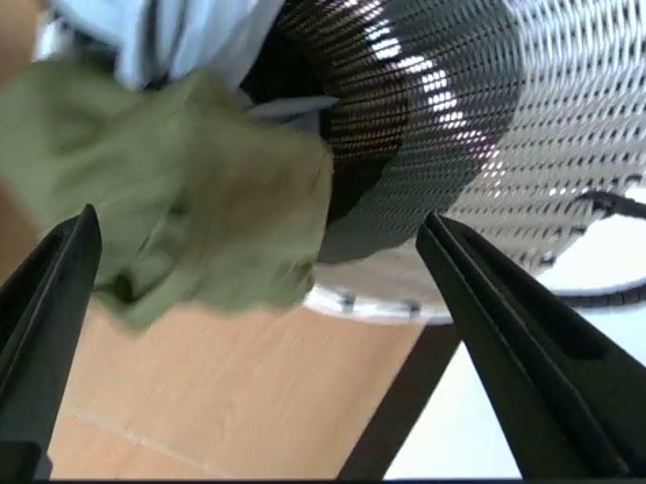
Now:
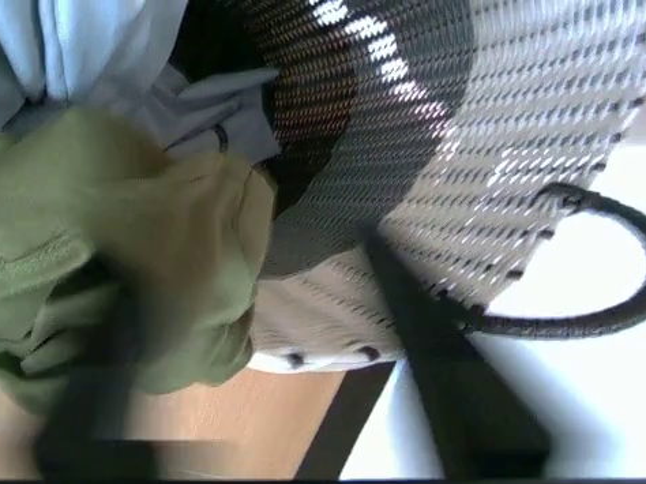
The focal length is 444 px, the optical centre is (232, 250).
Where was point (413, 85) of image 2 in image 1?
[463, 113]
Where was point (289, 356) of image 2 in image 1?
[342, 298]
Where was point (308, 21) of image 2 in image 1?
[368, 54]
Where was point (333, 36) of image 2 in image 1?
[390, 68]
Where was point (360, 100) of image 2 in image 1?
[412, 126]
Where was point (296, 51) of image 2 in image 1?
[354, 81]
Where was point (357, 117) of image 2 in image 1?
[408, 142]
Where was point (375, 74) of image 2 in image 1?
[427, 103]
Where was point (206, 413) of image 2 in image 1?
[246, 414]
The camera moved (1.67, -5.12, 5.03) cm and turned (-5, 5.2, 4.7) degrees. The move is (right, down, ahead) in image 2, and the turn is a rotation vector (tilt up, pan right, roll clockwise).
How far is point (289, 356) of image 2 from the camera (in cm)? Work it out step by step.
Match in image 1: (342, 298)
Lens distortion: small
With the camera's turn undone = (342, 298) rotated by (5, -5.2, -4.7) degrees = (302, 251)
Shift in y = 251 − 356 = -105 px
Pixels from centre = 251 − 250 = 1 px
Depth = (focal length × move down − pixels from centre × move ahead) / shift = (444 × (-5.12) − 1 × 5.03) / (-105) = (-2273.28 − 5.03) / (-105) = -2278.31 / (-105) = 21.7 cm
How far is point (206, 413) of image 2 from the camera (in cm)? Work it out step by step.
Match in image 1: (246, 414)
Lens distortion: small
With the camera's turn undone = (246, 414) rotated by (5, -5.2, -4.7) degrees = (217, 371)
Shift in y = 371 − 413 = -42 px
Pixels from centre = 371 − 250 = 121 px
Depth = (focal length × move down − pixels from centre × move ahead) / shift = (444 × (-5.12) − 121 × 5.03) / (-42) = (-2273.28 − 608.63) / (-42) = -2881.91 / (-42) = 68.6 cm
